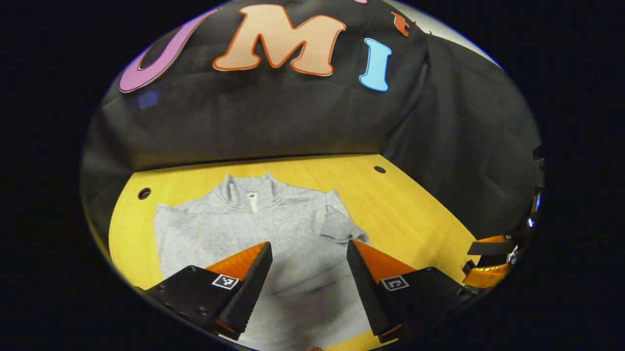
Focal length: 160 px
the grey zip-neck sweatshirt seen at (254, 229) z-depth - 11 inches
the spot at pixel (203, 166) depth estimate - 16 inches
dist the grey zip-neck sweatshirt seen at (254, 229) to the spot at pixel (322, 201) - 7 inches
